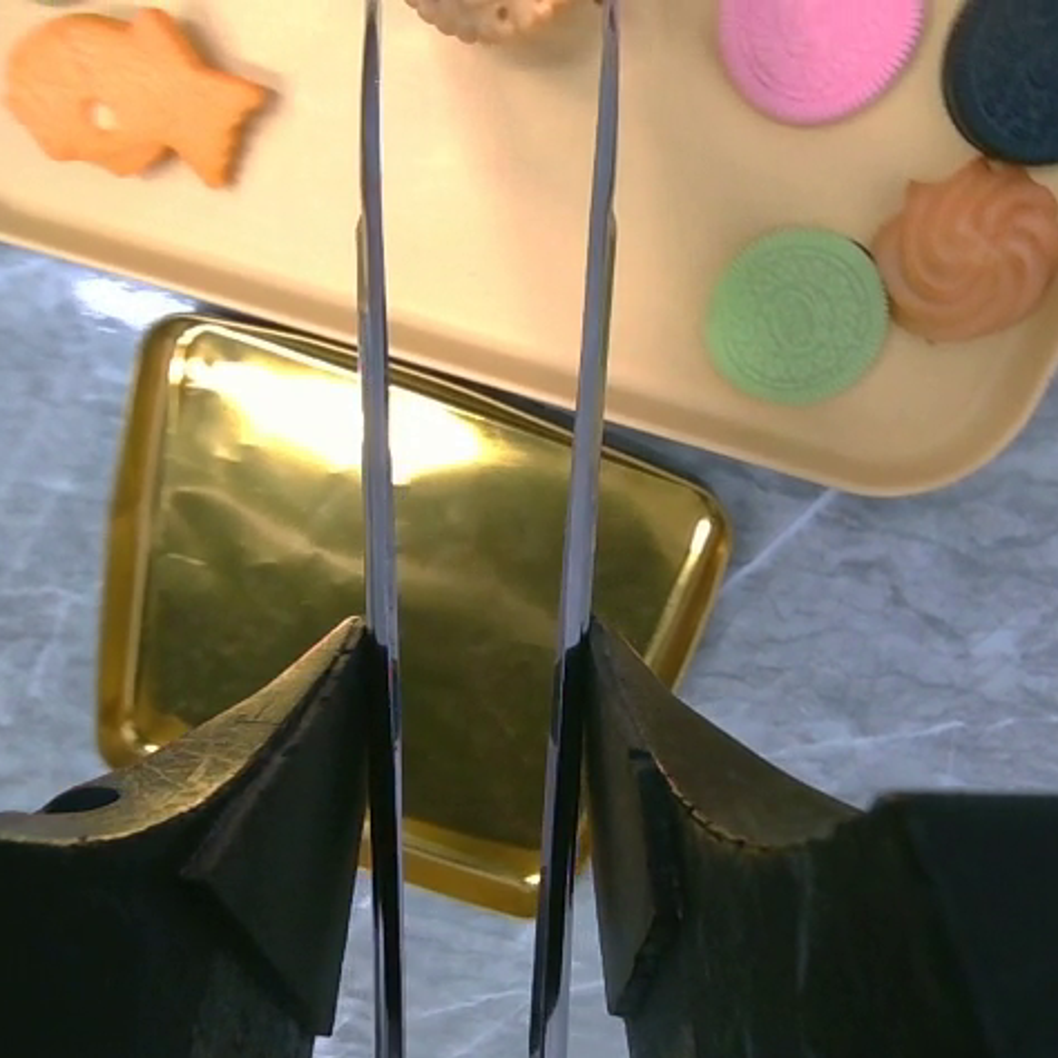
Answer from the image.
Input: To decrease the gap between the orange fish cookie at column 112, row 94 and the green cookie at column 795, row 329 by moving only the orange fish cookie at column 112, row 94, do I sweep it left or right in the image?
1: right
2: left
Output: 1
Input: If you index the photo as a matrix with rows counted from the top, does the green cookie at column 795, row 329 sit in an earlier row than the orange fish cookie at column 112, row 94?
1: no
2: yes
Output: 1
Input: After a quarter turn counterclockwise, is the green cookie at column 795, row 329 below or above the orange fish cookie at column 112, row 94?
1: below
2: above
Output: 2
